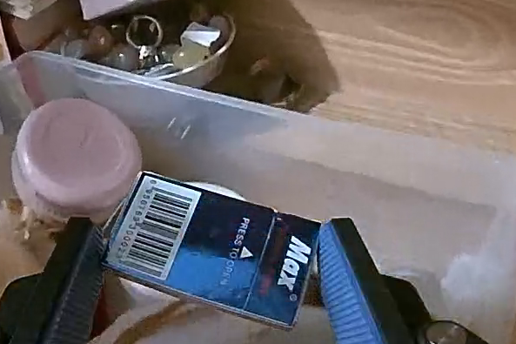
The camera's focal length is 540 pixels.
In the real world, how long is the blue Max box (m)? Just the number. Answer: 0.046
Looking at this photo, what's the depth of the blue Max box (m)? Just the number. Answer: 0.117
